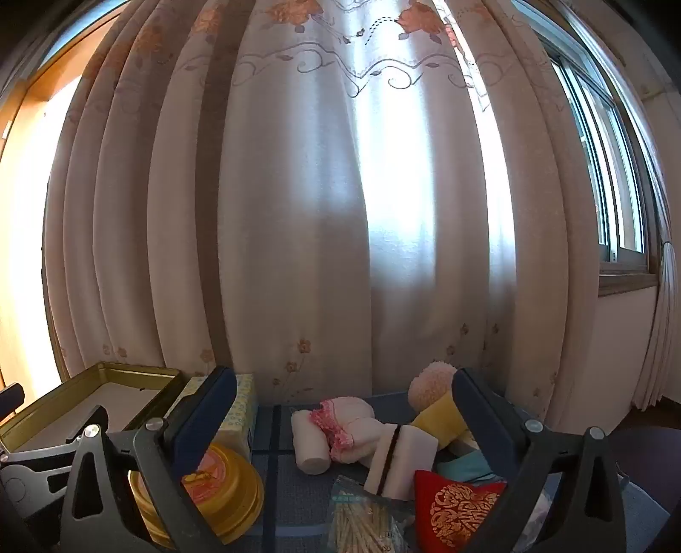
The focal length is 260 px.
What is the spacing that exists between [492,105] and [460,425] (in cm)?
40.0

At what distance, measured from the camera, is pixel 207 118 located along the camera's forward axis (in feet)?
0.874

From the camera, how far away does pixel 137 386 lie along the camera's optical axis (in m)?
0.298

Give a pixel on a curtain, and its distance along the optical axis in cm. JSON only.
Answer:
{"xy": [298, 212], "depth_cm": 29.5}

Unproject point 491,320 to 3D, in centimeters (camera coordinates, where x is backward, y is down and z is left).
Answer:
(-37.1, 4.8, -23.8)

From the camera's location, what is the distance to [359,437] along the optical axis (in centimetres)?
20.2

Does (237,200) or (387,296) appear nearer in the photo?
(237,200)

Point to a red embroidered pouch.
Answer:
(459, 506)

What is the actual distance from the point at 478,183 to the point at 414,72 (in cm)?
20.1

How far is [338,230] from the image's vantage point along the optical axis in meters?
0.305

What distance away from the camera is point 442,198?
0.321 metres

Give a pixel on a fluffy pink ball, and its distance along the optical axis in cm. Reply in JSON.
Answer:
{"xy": [430, 383], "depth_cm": 26.4}

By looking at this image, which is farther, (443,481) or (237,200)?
(237,200)

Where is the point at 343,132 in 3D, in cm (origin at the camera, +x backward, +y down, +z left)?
(-28.5, -19.5, -0.1)

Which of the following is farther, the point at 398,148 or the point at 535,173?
the point at 398,148

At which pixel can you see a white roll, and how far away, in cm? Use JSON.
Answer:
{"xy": [310, 444], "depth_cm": 21.7}

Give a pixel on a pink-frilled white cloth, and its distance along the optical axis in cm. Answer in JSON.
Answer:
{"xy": [346, 421], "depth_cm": 23.0}

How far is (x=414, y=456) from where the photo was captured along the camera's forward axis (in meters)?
0.155

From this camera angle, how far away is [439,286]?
0.346m

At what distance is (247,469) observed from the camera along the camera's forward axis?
155mm

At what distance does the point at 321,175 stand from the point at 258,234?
0.103 m

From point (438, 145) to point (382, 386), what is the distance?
0.351 meters
